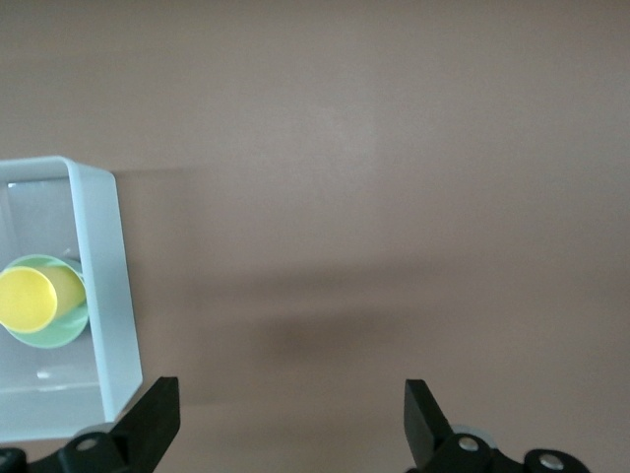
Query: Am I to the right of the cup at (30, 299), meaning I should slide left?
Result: Yep.
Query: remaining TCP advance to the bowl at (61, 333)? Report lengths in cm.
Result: 30.9
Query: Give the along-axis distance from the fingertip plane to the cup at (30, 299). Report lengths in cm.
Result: 28.1
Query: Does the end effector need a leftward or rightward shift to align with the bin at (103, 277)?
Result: left
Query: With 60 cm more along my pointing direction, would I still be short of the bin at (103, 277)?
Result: Nope.
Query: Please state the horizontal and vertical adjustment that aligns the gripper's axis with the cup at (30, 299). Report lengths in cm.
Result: left by 33.1 / down by 3.2
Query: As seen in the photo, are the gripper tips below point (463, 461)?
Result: Nope.
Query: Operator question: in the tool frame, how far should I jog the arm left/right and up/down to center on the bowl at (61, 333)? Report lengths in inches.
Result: left by 12.4 / down by 3.3
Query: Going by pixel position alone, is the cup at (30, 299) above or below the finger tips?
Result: Above.
